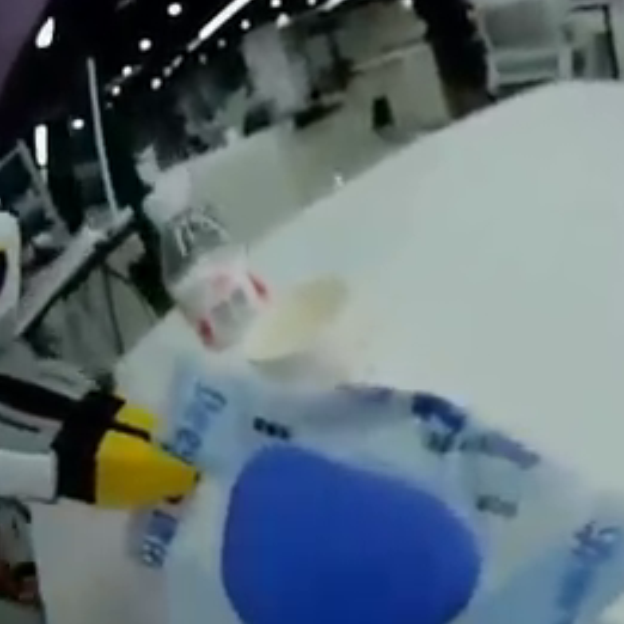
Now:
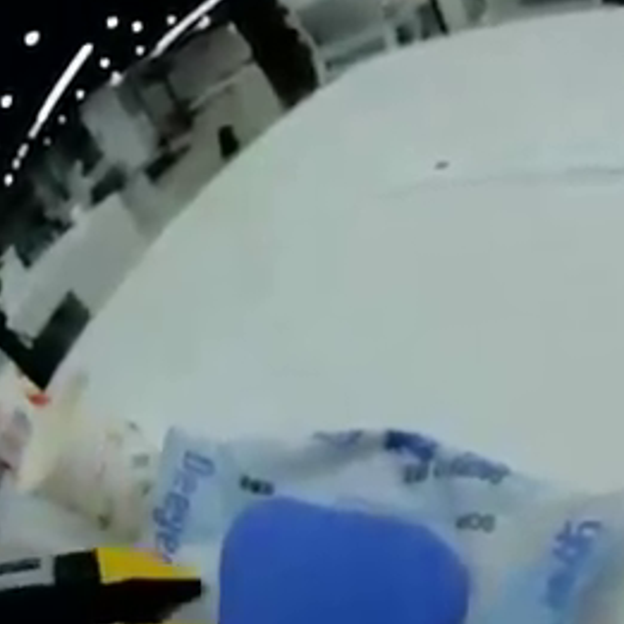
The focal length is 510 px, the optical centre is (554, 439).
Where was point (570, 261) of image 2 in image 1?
out of view
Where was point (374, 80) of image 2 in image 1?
[564, 105]
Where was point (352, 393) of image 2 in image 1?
[563, 368]
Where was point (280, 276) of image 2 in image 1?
[490, 259]
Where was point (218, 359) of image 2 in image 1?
[425, 309]
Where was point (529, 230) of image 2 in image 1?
out of view
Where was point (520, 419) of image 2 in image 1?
out of view
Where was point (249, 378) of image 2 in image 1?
[461, 333]
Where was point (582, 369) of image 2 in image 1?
out of view
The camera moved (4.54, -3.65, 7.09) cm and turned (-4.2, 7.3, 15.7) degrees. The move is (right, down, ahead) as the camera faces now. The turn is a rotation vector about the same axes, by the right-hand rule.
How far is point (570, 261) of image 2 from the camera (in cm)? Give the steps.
Same point in image 1: out of view, so can't triangulate
Depth by eye ≈ 23.2 cm
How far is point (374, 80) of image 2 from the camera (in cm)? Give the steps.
Same point in image 1: (564, 105)
Lens distortion: too large to triangulate
Depth by eye ≈ 61.4 cm
